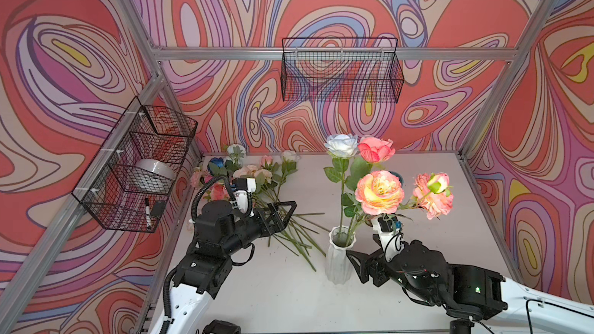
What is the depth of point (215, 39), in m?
0.906
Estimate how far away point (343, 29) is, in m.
0.897
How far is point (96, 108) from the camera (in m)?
0.704
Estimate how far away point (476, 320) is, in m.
0.462
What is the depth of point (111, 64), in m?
0.757
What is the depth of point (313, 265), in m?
0.908
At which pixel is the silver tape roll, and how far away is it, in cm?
(154, 167), 74.4 cm
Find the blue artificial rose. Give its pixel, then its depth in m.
(218, 161), 1.081 m
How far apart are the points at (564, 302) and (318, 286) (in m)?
0.606
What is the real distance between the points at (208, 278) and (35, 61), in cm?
55.4
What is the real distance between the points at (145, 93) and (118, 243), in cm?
46.2
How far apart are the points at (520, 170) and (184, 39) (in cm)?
118.9
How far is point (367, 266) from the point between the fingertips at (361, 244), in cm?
9.7
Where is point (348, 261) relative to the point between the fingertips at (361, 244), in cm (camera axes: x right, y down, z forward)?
-2.3, 6.2, 7.4
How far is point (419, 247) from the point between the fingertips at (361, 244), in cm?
20.1
